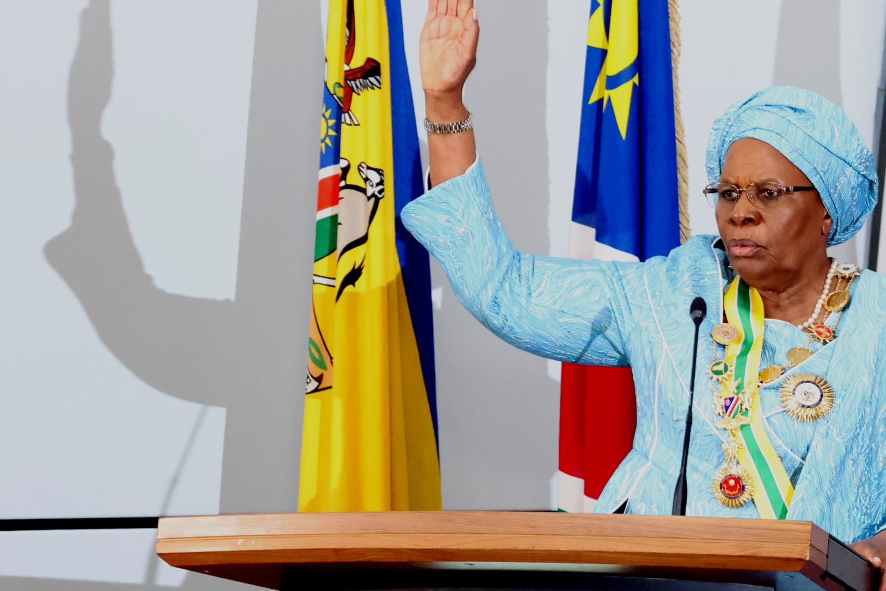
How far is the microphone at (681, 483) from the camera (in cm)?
547.0
